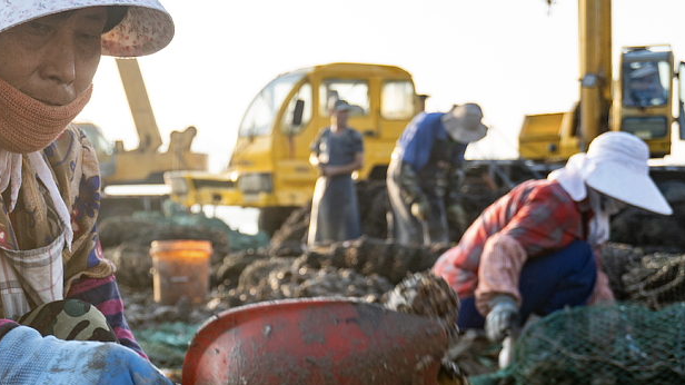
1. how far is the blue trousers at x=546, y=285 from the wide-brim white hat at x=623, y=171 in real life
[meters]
0.490 meters
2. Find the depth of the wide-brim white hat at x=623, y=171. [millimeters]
4384 millimeters
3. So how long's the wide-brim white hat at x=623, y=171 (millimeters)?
373 millimeters
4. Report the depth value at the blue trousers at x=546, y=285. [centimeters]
454.6 centimeters
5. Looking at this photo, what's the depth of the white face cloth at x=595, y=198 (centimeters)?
447.4 centimeters
